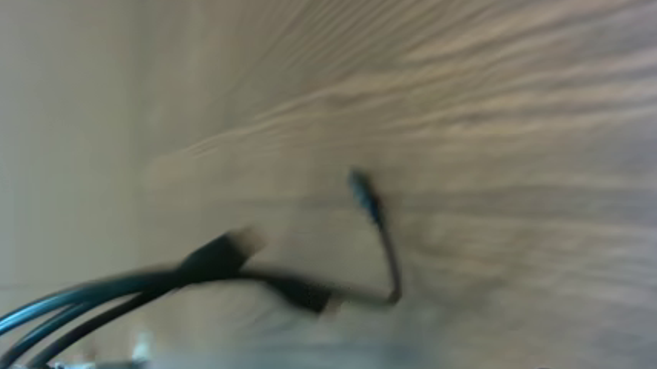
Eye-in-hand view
> I'm wondering how far the spot at pixel (x=452, y=237) is from the spot at pixel (x=481, y=177). I need it in cm. Answer in a sentence.
They're about 3.2 centimeters apart.
> What's the camera depth reading for the spot at pixel (x=249, y=89) (cm)? Tell me briefly.
Depth: 45.7 centimeters.
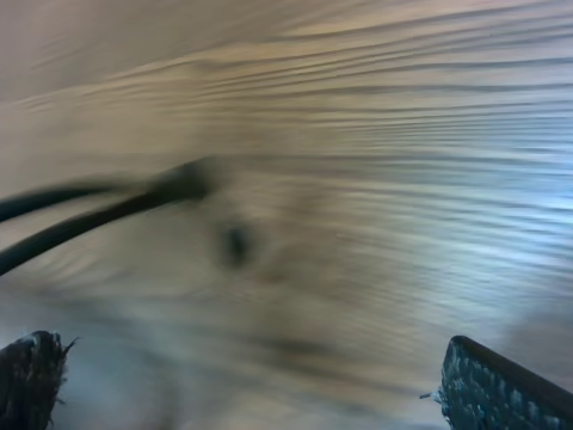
> I'm wondering how far the spot at pixel (x=98, y=22) is from the spot at pixel (x=443, y=104). I need it in cm. Answer in a sentence.
They're about 33.6 centimeters apart.
> What's the camera depth reading for the spot at pixel (x=429, y=117) (cm)? Tell me briefly.
Depth: 17.1 centimeters.
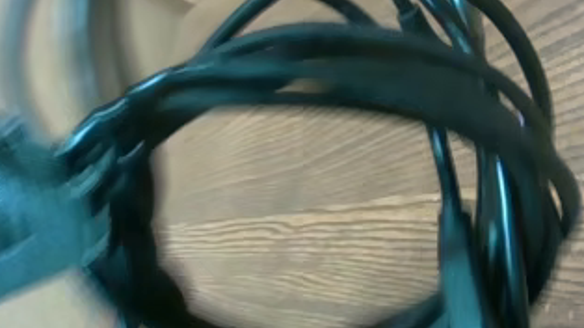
> I'm wondering how far the spot at pixel (x=235, y=69) is from the spot at pixel (x=157, y=4). I need it in cm. Answer in a sentence.
They're about 96.0 centimeters apart.
> What's the camera depth reading for the spot at pixel (x=220, y=314) (cm)? Tell me briefly.
Depth: 55.7 centimeters.
